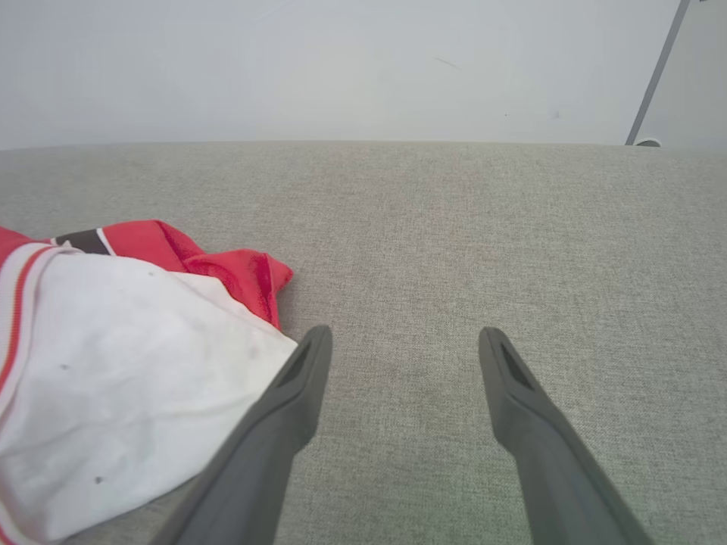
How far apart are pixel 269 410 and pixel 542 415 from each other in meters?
0.056

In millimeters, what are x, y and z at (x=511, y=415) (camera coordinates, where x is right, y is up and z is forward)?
(33, -32, 77)

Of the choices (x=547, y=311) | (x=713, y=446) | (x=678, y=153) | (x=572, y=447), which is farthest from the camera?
(x=678, y=153)

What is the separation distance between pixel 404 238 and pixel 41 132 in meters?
0.699

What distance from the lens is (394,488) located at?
14.0 cm

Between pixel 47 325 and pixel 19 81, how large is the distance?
2.115ft

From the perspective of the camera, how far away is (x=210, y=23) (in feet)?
1.582

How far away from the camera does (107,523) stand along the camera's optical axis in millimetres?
146

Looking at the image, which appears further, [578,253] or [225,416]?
[578,253]

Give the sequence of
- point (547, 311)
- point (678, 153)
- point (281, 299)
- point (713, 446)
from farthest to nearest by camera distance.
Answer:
1. point (678, 153)
2. point (281, 299)
3. point (547, 311)
4. point (713, 446)

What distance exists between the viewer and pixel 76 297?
0.508 ft

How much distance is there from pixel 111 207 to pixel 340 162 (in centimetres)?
18.0

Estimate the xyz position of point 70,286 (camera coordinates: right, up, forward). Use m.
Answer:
(-0.117, -0.006, 0.158)

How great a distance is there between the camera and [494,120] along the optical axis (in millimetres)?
495

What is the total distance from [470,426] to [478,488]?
0.025 m

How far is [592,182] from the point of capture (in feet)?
0.890

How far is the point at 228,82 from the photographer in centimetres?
53.0

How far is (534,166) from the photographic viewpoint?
0.301m

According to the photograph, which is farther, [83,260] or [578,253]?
[578,253]

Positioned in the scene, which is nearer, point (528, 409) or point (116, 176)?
point (528, 409)

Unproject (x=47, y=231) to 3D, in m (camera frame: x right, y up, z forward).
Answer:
(-0.231, 0.030, 0.292)

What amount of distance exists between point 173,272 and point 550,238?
21.2 cm

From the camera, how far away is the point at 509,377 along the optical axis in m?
0.083
